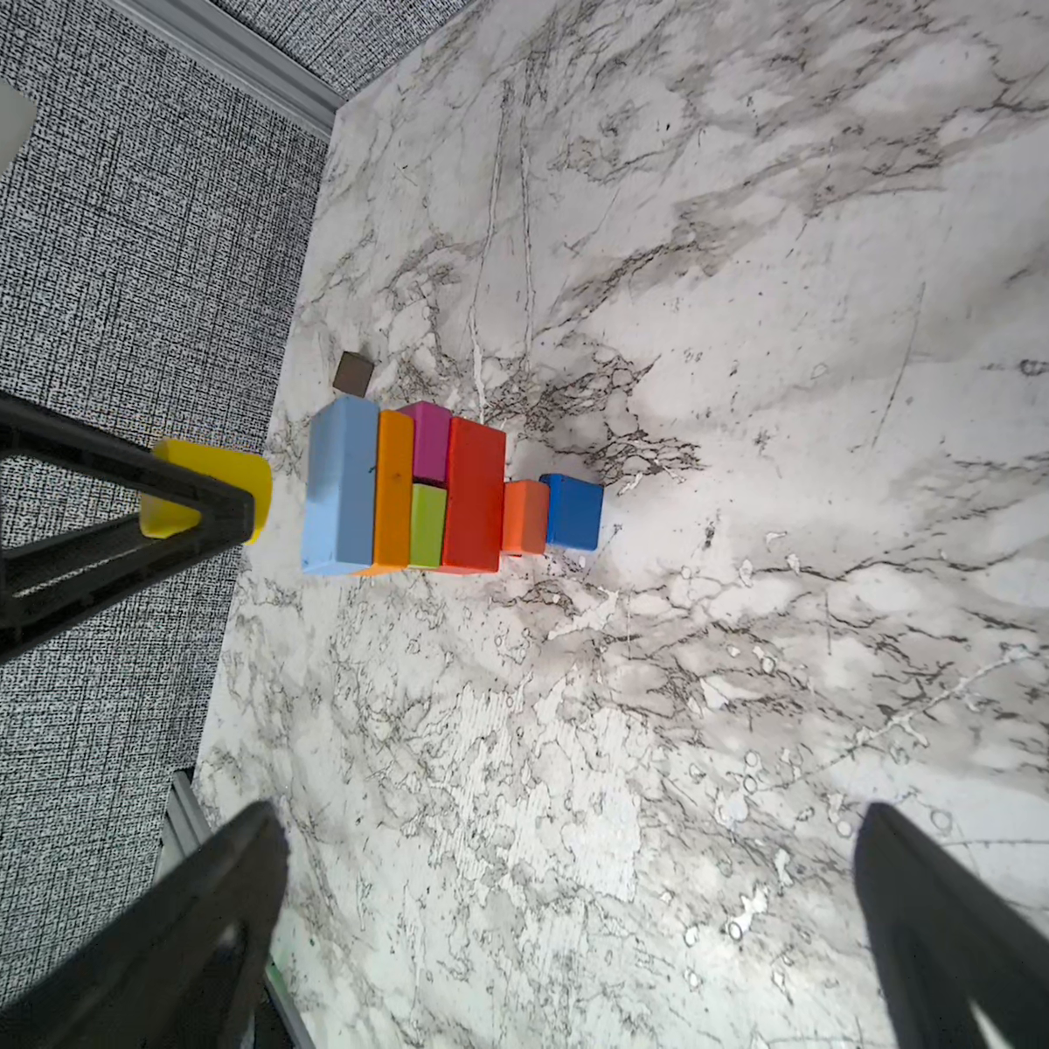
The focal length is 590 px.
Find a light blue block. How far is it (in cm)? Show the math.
Location: (336, 552)
Opposite edges: (336, 574), (343, 394)
Size in the image = √((343 - 336)² + (574 - 394)²) = 180 px
True size ≈ 6.3 cm
Depth = focal length × true size / size in the image = 590 × 6.3 / 180 = 20.6 cm
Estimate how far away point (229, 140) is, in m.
0.64
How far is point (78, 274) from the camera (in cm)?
56.9
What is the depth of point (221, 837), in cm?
8.5
